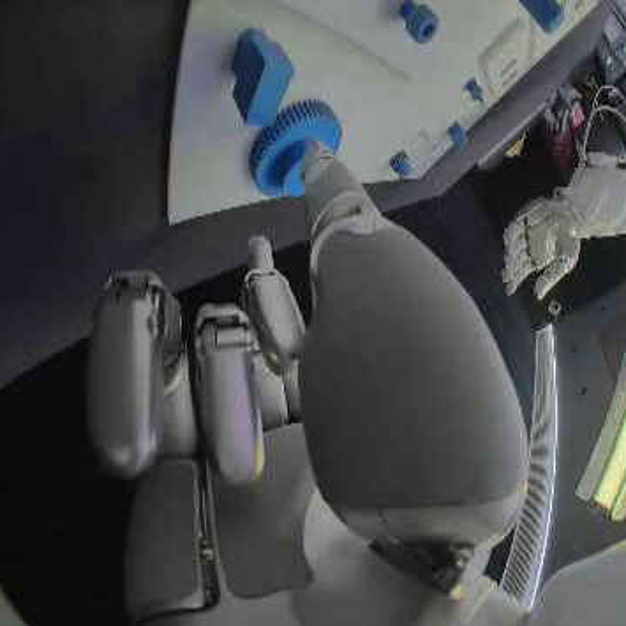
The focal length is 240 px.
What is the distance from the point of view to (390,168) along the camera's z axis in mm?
263

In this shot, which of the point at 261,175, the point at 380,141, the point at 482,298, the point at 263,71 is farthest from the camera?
the point at 482,298

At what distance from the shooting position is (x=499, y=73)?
0.149 meters

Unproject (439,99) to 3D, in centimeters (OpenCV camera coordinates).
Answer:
(12.0, -16.0, 16.9)

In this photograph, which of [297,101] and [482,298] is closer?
[297,101]

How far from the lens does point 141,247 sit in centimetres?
14.1

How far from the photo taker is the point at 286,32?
6.7 centimetres

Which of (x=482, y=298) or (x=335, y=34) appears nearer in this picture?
(x=335, y=34)

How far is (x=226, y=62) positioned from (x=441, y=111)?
232 millimetres

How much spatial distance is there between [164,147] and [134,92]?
0.031 meters

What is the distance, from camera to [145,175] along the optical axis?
98 millimetres

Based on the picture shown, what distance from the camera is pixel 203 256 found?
0.209m

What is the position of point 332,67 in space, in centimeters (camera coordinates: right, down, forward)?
(0.9, -9.7, 9.3)

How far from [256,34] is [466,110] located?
290 mm

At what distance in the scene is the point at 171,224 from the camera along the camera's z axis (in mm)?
143

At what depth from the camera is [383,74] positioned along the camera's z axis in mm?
112

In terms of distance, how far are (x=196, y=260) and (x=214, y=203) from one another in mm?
75

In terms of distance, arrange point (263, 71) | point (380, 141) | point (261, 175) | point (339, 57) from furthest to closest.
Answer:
point (380, 141) → point (261, 175) → point (339, 57) → point (263, 71)

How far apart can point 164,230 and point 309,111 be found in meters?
0.114

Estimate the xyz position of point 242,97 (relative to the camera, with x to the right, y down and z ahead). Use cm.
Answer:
(-2.7, -6.2, 7.1)

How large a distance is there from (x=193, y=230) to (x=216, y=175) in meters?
0.054

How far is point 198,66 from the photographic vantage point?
6.4cm

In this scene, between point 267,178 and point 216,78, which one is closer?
point 216,78
